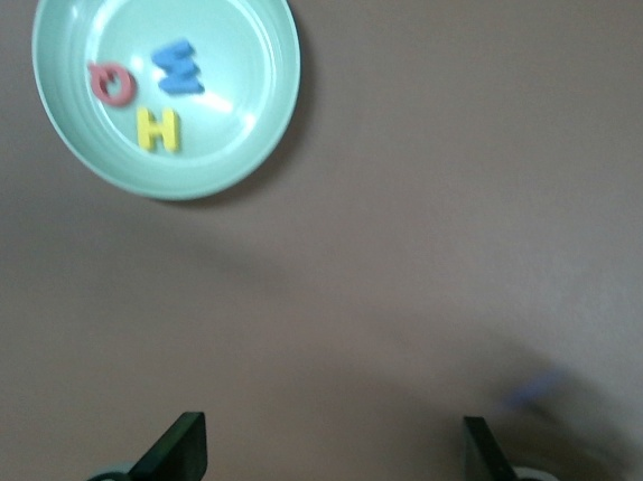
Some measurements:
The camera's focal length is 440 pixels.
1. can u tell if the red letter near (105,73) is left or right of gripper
left
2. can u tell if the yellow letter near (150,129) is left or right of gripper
left
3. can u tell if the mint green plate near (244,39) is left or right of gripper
left
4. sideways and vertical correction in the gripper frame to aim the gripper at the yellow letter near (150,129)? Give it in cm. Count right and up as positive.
[-15.7, 16.0]
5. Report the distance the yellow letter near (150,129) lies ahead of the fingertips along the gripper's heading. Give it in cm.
19.0
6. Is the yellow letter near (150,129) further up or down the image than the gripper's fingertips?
up
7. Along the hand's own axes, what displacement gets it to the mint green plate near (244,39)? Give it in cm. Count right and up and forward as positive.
[-8.2, 22.9, 19.4]
